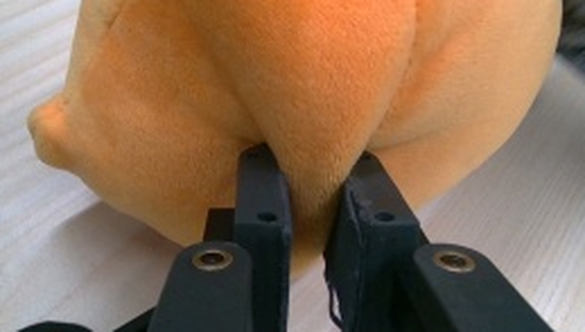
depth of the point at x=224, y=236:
8.6 centimeters
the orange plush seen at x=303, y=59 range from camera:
8.4 centimeters
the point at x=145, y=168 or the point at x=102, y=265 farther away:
the point at x=102, y=265
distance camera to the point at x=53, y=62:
18.9 centimeters
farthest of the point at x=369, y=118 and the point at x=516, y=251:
the point at x=516, y=251
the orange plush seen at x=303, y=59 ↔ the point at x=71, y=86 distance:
6.4 centimeters
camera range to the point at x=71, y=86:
11.5 centimeters
